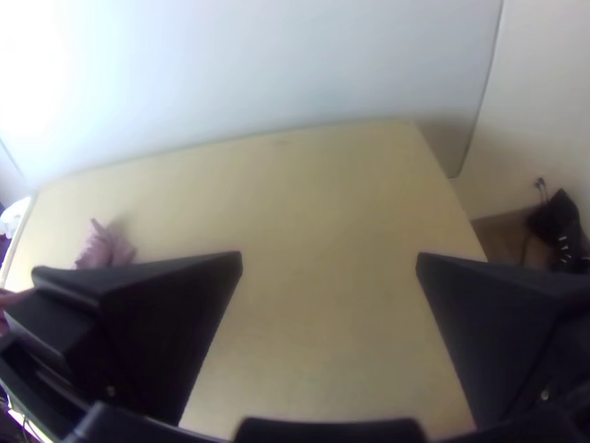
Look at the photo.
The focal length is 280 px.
Operator: Depth estimate for the t-shirt @ [105, 248], please. I need it in mm.
Robot: The t-shirt @ [105, 248] sits about 461 millimeters away.
Operator: Is it the case that the surface at [463, 321] lies farther from the camera than the surface at [380, 218]? True or false?
Robot: false
Operator: Using depth, how far is the surface at [463, 321] from the t-shirt @ [105, 248], in mm?
Robot: Somewhere around 578 millimeters.
Operator: From where this photo was taken, how far away is the surface at [475, 281], in mm?
Robot: 64 millimeters or so.
Operator: Which of these is closer to the viewer: the surface at [515, 16] or the surface at [183, 312]?
Robot: The surface at [183, 312], I think.
Operator: Say how far the surface at [515, 16] is from the surface at [183, 312]. I need it in mm.
Robot: Close to 894 millimeters.
Operator: From the camera, how far is the surface at [259, 154], in mm?
Robot: It's 584 millimeters away.
Operator: What is the depth value of the surface at [180, 75], in mm?
Robot: The surface at [180, 75] sits about 583 millimeters away.
